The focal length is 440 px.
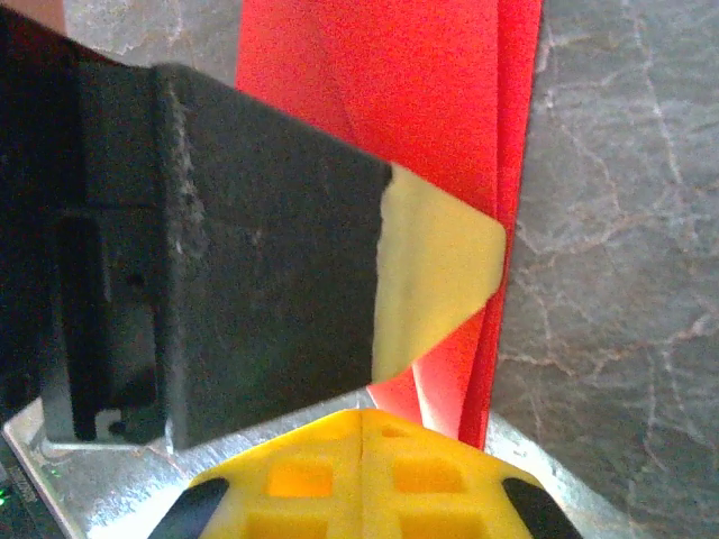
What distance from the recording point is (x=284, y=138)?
6.0cm

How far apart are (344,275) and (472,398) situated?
0.054 m

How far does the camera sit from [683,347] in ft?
0.256

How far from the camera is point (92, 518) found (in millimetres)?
261

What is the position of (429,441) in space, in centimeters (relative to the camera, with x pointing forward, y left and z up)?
(7.5, -1.1, -3.0)

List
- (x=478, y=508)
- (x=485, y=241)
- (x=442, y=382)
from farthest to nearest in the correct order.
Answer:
(x=442, y=382) → (x=485, y=241) → (x=478, y=508)

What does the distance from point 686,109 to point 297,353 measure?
0.078m

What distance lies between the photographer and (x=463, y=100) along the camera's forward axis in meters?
0.098

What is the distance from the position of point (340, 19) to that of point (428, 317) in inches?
3.45

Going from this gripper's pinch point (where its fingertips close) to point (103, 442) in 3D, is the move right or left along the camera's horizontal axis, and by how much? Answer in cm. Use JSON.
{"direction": "left", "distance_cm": 4.3}

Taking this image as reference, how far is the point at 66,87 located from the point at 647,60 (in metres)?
0.096

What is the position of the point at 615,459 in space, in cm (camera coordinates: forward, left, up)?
(8.6, -5.0, -3.8)

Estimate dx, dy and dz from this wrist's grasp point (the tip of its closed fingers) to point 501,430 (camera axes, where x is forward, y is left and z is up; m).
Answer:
(0.007, -0.031, -0.003)

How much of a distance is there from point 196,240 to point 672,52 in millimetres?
85

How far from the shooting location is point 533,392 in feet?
0.312

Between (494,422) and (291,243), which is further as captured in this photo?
(494,422)

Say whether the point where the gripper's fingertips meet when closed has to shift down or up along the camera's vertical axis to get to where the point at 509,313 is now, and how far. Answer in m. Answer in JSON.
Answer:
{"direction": "up", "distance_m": 0.025}

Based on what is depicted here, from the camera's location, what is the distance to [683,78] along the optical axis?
75mm

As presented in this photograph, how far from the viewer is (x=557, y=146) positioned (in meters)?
0.088

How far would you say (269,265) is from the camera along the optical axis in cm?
6.3

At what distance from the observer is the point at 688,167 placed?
2.97 inches

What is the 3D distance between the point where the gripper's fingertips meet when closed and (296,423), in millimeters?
56

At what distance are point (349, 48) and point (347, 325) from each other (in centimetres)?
8.3

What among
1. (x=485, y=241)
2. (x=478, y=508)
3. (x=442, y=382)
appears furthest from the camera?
(x=442, y=382)

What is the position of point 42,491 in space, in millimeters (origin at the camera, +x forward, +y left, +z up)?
(319, 235, -165)

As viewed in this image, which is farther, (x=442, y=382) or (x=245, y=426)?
(x=442, y=382)

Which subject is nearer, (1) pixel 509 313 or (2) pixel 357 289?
(2) pixel 357 289
